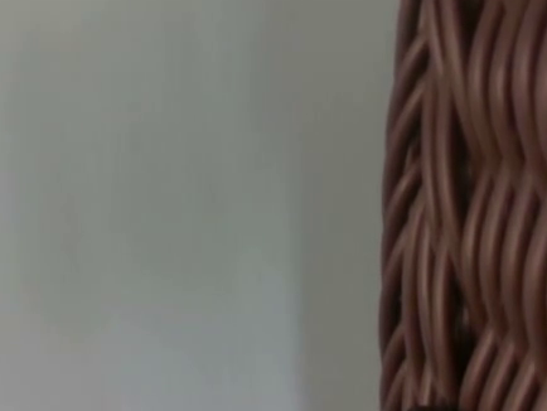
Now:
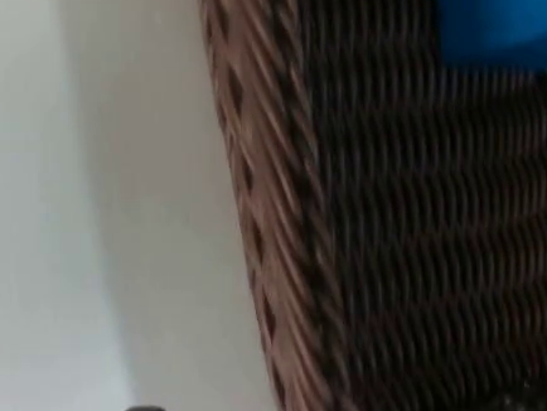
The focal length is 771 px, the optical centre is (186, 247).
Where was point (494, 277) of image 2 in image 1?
out of view
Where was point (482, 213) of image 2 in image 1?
out of view
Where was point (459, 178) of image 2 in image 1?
out of view
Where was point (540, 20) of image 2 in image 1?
out of view
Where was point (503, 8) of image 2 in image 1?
out of view
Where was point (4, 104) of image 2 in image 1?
out of view
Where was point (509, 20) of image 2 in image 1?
out of view
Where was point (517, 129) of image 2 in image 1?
out of view
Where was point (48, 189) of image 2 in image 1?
out of view
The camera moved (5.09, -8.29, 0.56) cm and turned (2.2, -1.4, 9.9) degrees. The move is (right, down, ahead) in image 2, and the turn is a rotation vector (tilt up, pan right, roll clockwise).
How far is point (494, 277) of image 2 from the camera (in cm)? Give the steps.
Match in image 1: out of view, so can't triangulate
Estimated depth ≈ 28.7 cm
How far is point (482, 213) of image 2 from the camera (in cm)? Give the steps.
Match in image 1: out of view, so can't triangulate
Estimated depth ≈ 28.6 cm
